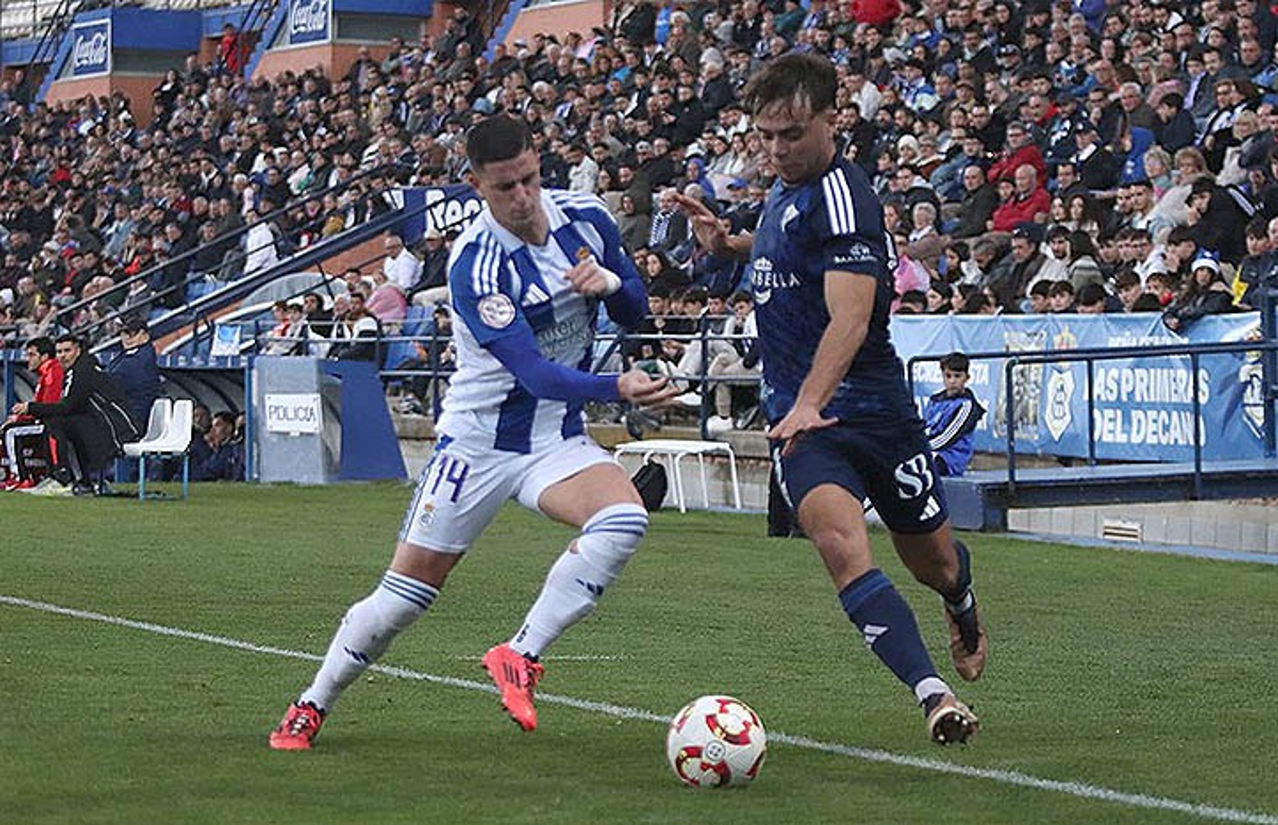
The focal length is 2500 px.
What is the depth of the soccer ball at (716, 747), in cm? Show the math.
Edges: (665, 742), (768, 742)
Real size ~ 28.4 cm
Size in pixels = 768 - 665 = 103 px
Distance = focal length * real size / size in pixels = 2500 * 28.4 / 103 = 689.3 cm
